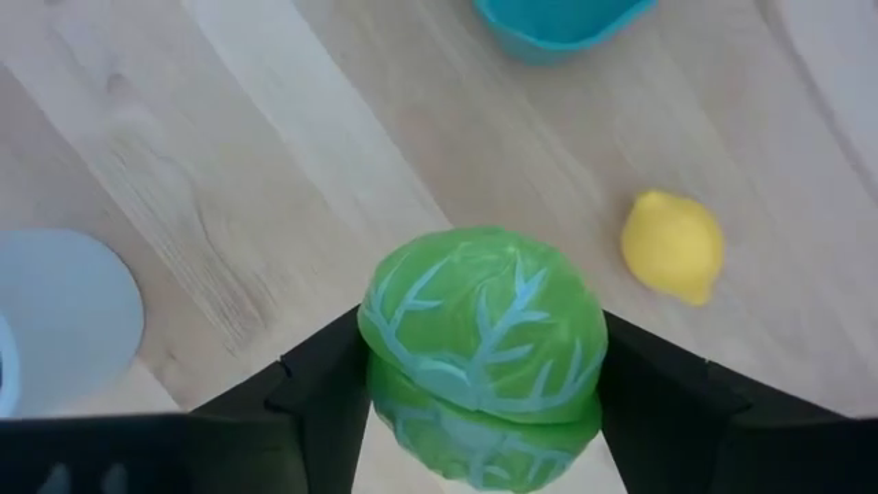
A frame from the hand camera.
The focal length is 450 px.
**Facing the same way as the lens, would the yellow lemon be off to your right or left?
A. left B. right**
B

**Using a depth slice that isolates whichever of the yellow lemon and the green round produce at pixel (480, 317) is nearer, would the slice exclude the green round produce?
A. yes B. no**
B

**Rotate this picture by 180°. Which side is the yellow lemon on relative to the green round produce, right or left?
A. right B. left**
B

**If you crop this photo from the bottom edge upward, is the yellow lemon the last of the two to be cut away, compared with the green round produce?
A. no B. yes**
B

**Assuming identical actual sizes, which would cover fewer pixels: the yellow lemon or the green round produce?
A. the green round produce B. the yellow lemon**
B

